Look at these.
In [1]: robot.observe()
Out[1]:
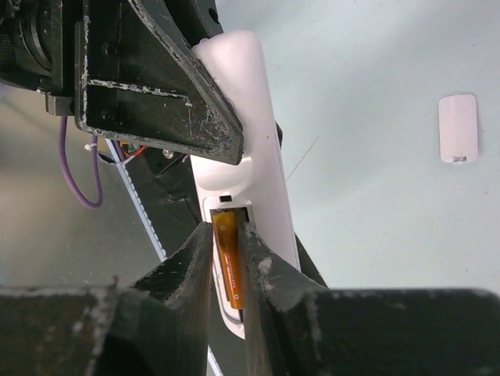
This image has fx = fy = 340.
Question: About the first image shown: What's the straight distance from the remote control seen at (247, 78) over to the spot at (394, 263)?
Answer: Around 9.9in, point to point.

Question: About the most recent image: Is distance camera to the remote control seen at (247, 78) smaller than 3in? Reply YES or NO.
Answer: NO.

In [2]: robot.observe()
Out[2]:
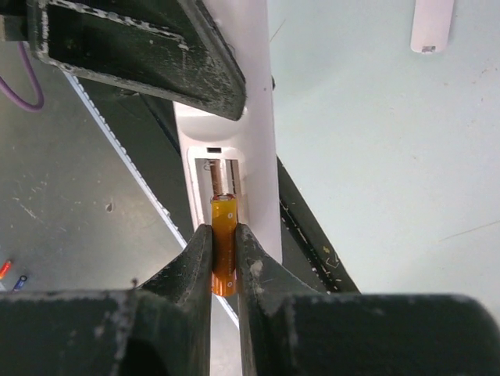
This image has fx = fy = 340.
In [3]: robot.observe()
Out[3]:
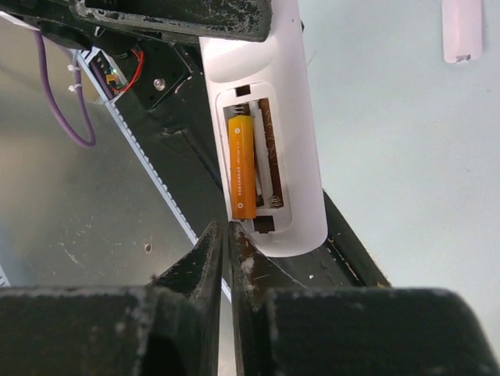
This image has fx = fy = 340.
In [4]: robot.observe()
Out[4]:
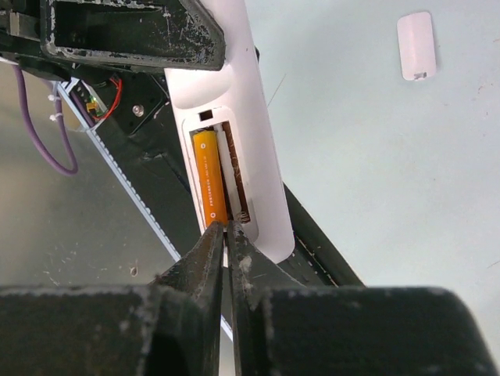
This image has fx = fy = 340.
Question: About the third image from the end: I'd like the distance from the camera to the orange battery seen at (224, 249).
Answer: That's 5.2in.

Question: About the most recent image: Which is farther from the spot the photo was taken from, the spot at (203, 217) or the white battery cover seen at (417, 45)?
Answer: It would be the white battery cover seen at (417, 45).

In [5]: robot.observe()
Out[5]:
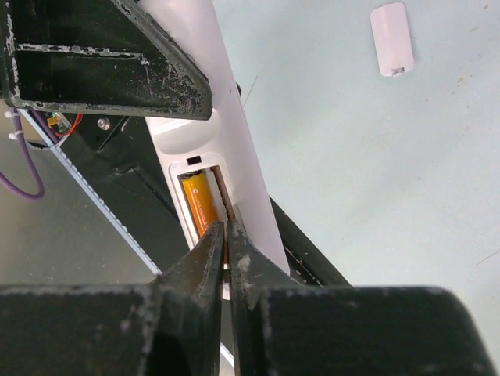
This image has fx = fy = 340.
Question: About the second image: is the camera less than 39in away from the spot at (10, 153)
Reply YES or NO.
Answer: YES.

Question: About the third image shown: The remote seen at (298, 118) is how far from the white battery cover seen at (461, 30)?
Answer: The distance is about 9.7in.

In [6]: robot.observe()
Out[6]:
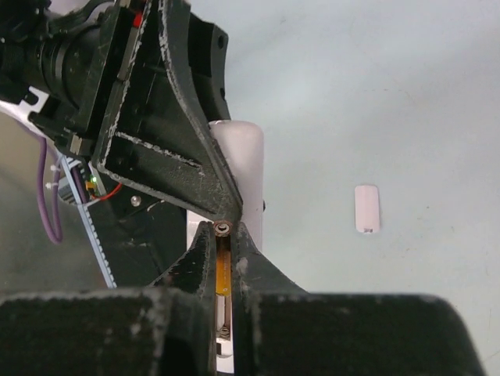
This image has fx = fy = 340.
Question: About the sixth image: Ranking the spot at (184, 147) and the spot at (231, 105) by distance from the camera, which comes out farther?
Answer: That would be the spot at (231, 105).

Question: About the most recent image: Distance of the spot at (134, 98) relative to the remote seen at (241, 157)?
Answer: That's roughly 2.5in.

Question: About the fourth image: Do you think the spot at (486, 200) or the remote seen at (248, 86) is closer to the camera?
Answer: The nearer one is the remote seen at (248, 86).

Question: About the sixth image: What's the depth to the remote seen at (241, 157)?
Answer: Roughly 6.8in from the viewpoint.

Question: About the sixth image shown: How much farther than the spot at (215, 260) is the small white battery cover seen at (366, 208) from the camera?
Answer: Approximately 12.8in.

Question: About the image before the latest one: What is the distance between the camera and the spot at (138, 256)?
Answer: Looks like 15.0in.

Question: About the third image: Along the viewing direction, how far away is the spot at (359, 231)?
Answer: I'd say 13.2in.

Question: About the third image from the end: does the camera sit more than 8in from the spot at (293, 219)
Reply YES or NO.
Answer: YES.

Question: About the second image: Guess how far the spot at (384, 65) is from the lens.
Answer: About 12.0in from the camera.

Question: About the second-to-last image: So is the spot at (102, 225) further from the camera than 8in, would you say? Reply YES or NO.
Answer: YES.

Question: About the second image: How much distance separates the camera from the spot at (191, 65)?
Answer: 4.8in or so.

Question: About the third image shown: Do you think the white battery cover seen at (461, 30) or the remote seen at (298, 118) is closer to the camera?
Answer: Looks like the remote.

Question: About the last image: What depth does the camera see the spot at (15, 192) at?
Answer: 19.1in from the camera.

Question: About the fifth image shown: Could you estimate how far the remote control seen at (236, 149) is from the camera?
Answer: The depth is 5.6in.

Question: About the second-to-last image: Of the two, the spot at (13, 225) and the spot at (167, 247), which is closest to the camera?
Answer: Going with the spot at (167, 247).

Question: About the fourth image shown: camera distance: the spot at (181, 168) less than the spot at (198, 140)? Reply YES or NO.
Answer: NO.

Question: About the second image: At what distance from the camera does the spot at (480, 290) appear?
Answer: The depth is 13.6in.

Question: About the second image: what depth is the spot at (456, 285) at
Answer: Somewhere near 13.8in.

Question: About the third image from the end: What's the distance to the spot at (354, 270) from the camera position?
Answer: That's 13.4in.

